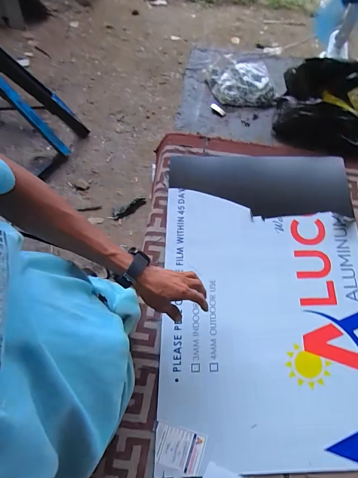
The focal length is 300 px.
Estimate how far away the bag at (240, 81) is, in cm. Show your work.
Opposite edges: (205, 81), (272, 81)
Actual span ≈ 19.6 cm
Span in the image = 272 − 205 = 67 px
Depth = focal length × actual span ÷ span in the image = 300 × 19.6 ÷ 67 = 87.8 cm
